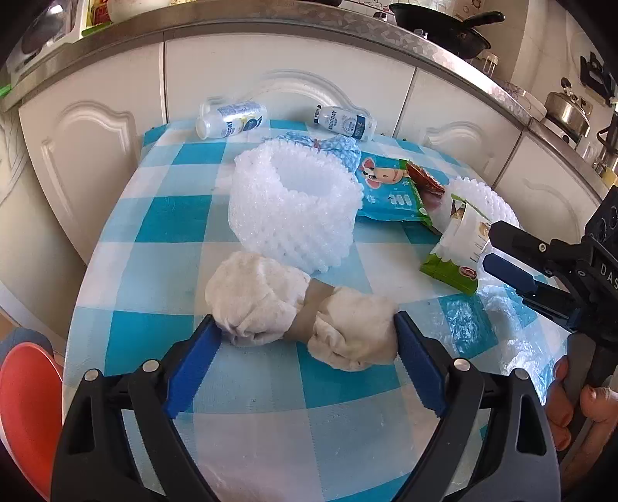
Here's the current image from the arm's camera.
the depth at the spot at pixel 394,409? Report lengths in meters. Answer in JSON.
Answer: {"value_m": 0.104}
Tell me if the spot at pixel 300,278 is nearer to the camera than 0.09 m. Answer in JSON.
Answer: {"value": false}
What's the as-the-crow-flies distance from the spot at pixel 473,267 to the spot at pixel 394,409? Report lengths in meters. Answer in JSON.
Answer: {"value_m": 0.126}
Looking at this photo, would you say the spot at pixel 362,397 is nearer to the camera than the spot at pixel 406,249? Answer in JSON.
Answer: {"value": true}
